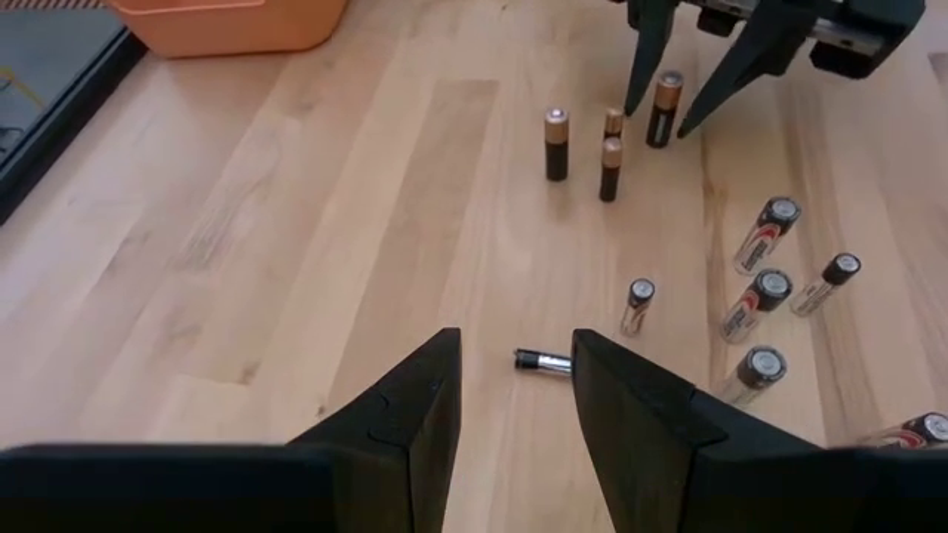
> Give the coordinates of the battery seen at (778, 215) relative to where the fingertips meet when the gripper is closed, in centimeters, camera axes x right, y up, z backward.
(12.4, 4.4, -10.2)
